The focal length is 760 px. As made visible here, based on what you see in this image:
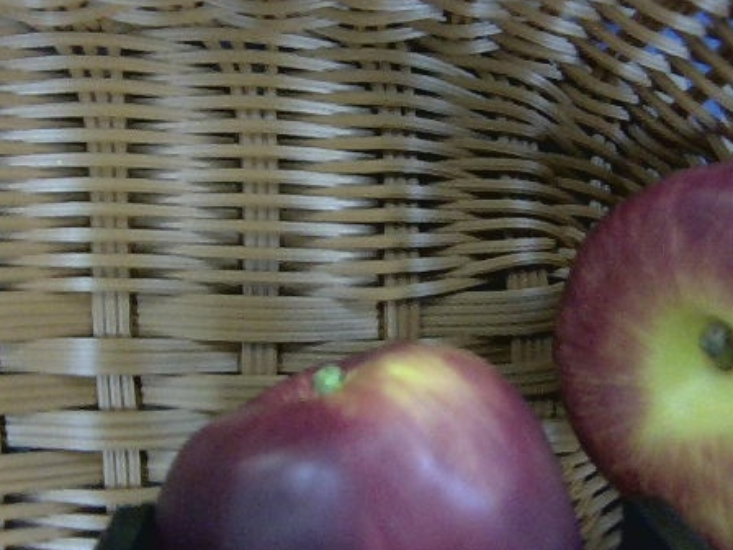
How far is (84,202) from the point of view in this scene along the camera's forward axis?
16.6 cm

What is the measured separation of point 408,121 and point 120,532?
11.0 cm

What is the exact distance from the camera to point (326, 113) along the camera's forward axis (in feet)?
0.586

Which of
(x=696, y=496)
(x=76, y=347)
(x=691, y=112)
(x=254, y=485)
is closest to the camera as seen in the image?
(x=254, y=485)

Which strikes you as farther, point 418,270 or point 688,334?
point 418,270

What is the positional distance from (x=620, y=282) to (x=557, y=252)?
0.040 metres

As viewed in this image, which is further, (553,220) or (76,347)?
(553,220)

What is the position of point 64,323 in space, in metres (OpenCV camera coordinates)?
(-0.066, 0.011, 0.165)

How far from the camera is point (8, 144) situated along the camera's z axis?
161mm

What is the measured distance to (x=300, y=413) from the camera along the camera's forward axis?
0.421 feet

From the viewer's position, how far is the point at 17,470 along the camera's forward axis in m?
0.163

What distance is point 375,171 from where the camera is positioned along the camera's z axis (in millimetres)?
180

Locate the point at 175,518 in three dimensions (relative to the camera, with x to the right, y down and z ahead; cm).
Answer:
(-3.3, 4.2, 13.3)

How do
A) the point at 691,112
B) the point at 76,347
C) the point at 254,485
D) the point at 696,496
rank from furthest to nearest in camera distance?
the point at 691,112
the point at 76,347
the point at 696,496
the point at 254,485

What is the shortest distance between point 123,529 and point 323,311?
2.56 inches

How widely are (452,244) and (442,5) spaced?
0.185 feet

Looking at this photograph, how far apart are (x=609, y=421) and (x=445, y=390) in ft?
0.143

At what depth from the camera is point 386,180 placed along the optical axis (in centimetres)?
18.2

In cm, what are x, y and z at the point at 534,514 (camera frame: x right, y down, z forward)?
(2.7, 3.9, 12.6)

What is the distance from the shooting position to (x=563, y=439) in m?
0.192

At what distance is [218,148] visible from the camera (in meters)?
0.171

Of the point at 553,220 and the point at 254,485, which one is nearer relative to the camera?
the point at 254,485

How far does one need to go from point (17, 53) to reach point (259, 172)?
0.195ft
